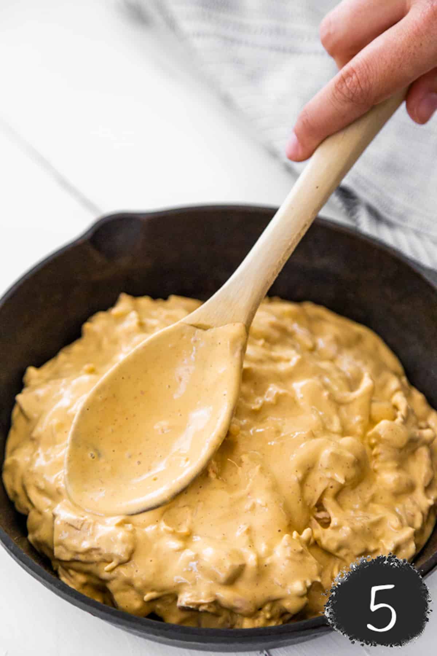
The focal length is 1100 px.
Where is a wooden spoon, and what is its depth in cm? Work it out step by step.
Position in the image: (196, 360)
Opposite edges: (87, 508), (396, 95)
Size in pixels = √((396 - 87)² + (508 - 95)²) = 516 px
Physical size ≈ 19.7 cm
Depth = focal length · physical size / size in pixels = 1100 · 19.7 / 516 = 42.0 cm
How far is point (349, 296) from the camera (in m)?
0.49
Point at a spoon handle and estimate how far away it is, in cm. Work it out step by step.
Position in the image: (293, 219)
Opposite edges: (213, 325), (405, 89)
Size in pixels = √((405 - 213)² + (325 - 89)²) = 304 px
Physical size ≈ 11.8 cm
Depth = focal length · physical size / size in pixels = 1100 · 11.8 / 304 = 42.7 cm
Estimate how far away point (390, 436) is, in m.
0.43
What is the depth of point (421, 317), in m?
0.47
